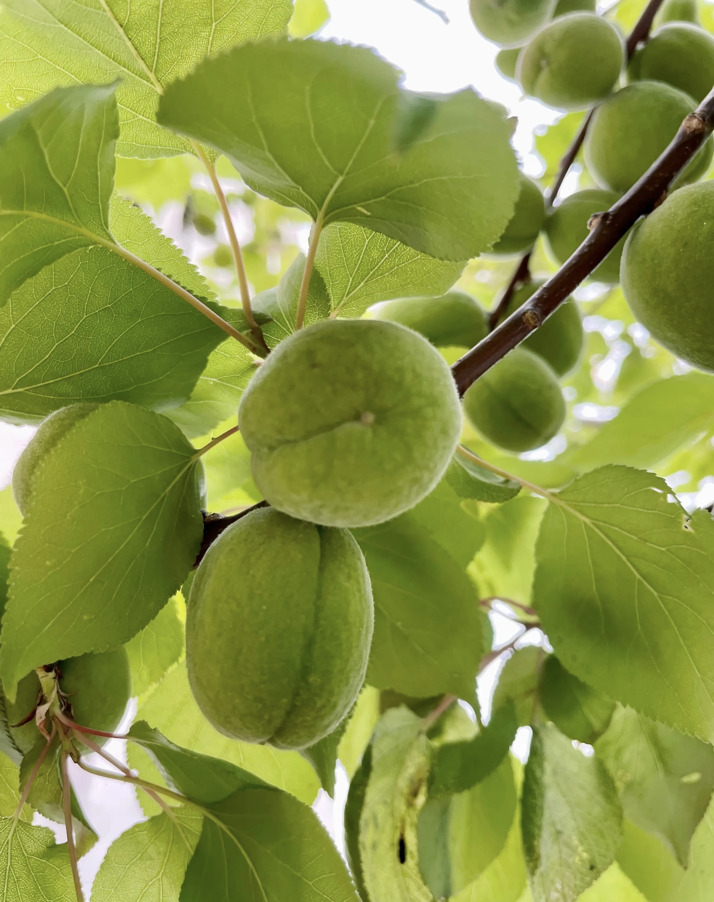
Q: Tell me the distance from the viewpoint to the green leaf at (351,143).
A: Roughly 19.2 cm.
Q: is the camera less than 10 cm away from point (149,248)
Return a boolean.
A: False
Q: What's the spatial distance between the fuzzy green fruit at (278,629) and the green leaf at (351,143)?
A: Roughly 8.2 cm.
